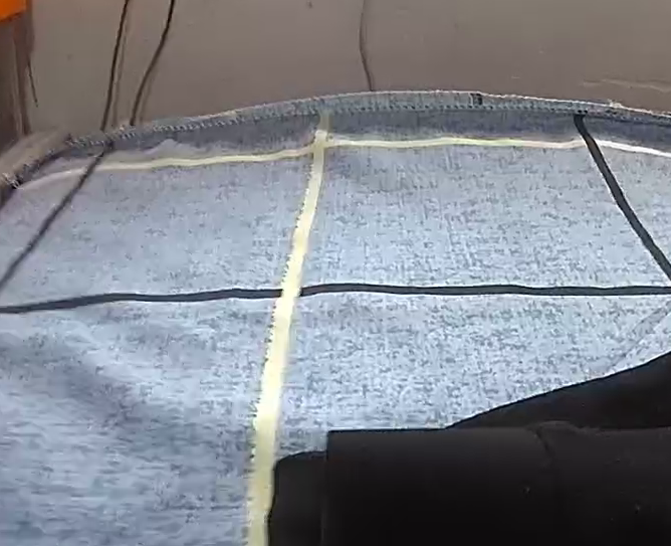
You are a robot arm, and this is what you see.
<question>I'd like the distance from the camera to the blue checked cloth seen at [70, 427]. Answer in centimeters. Number only.</question>
<answer>19.7</answer>
<question>Please compute the straight-line distance between the spot at [602, 296] and the blue checked cloth seen at [70, 427]. Answer in centimeters. Number only.</question>
<answer>21.0</answer>
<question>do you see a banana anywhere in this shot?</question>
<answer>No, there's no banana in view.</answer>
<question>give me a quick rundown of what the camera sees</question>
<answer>A blue-grey cloth with black and pale yellow lines crossing it fills most of the view, with its stitched edge curving across the upper part. A black piece, probably the gripper, covers the lower right. Behind the cloth is a plain greyish-brown surface with a few thin dark lines, and a bit of orange shows in the top left corner.</answer>
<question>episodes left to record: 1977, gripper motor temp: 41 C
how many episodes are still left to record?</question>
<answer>1977 episodes</answer>
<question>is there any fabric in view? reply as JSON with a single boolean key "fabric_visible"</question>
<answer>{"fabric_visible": true}</answer>
<question>Guess how far the spot at [602, 296] is from the lens. Answer in centimeters. Number only.</question>
<answer>23.6</answer>
